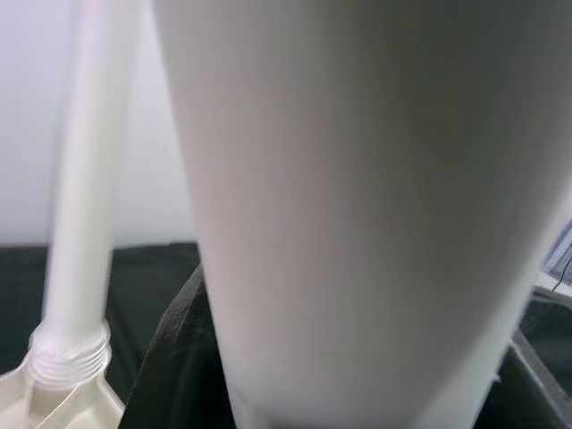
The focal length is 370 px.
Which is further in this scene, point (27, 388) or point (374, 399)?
point (27, 388)

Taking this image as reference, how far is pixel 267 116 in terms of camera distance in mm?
48

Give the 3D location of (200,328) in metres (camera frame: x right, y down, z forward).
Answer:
(-0.016, 0.021, 0.067)

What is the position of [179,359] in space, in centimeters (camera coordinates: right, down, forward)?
(-1.9, 2.6, 6.3)

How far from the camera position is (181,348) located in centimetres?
6.4

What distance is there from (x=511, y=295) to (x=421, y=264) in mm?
22

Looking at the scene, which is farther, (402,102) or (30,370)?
(30,370)

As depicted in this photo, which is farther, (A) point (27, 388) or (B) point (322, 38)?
(A) point (27, 388)

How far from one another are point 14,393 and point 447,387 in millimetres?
399

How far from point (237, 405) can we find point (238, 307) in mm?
21

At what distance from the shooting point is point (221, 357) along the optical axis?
67mm

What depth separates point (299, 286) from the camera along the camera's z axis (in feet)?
0.179

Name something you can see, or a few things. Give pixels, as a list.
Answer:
- fitted leg [80,196]

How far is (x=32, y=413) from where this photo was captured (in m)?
0.313

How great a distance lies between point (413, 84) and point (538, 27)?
0.051ft

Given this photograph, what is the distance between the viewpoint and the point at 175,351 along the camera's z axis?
6.4 cm

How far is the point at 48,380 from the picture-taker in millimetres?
337

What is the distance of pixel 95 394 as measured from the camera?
1.118 ft
